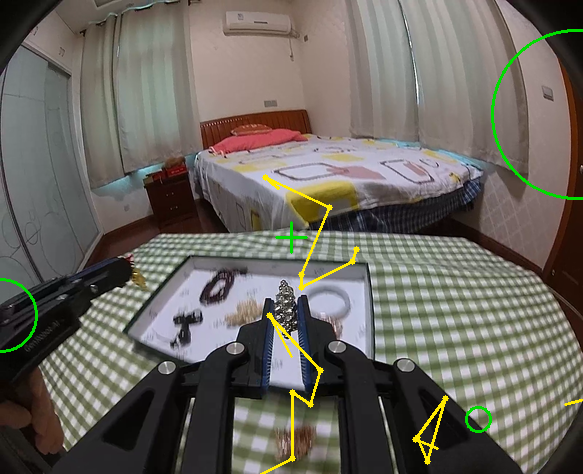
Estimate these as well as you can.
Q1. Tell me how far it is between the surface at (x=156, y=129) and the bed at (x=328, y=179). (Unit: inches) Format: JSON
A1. {"estimate_in": 83.9}

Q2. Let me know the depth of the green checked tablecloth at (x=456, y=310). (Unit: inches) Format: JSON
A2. {"estimate_in": 10.0}

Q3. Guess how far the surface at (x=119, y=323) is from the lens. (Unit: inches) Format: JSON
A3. {"estimate_in": 11.9}

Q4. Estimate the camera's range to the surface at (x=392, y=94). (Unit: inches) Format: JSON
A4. {"estimate_in": 51.7}

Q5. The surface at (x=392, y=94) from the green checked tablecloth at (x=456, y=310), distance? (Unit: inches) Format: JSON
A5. {"estimate_in": 71.3}

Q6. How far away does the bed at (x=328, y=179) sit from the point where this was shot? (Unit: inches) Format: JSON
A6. {"estimate_in": 25.3}

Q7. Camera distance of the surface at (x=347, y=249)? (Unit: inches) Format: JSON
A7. {"estimate_in": 18.3}

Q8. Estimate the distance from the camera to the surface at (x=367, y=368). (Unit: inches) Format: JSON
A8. {"estimate_in": 2.4}

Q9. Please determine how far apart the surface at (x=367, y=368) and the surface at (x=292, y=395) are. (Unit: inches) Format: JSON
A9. {"estimate_in": 7.1}

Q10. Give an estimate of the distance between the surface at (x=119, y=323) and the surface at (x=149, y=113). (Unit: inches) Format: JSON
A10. {"estimate_in": 91.8}

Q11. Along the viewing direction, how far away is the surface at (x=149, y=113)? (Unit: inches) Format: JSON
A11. {"estimate_in": 65.5}

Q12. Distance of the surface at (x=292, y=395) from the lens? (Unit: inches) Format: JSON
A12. {"estimate_in": 7.8}

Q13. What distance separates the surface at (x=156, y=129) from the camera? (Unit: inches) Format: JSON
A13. {"estimate_in": 70.4}

